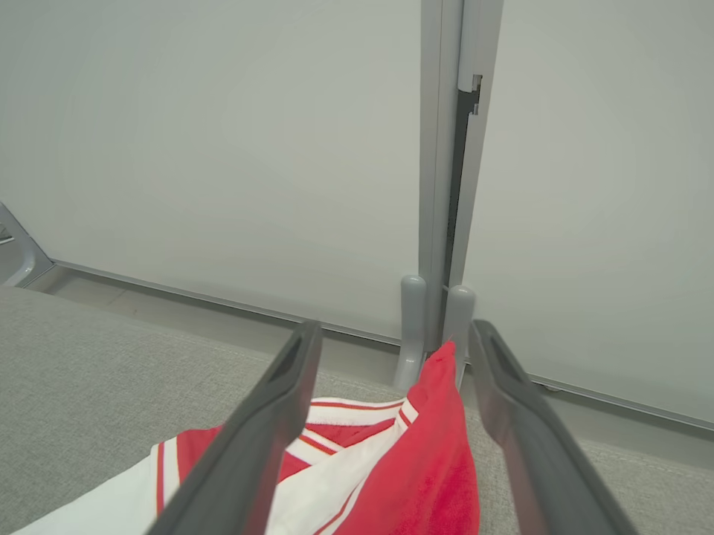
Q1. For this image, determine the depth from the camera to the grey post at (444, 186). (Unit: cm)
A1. about 43.2 centimetres

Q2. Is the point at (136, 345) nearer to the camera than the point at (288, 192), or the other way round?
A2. the point at (136, 345)

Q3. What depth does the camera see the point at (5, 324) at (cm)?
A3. about 35.1 centimetres

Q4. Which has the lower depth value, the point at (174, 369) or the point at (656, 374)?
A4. the point at (174, 369)

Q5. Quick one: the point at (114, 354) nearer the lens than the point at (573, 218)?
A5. yes

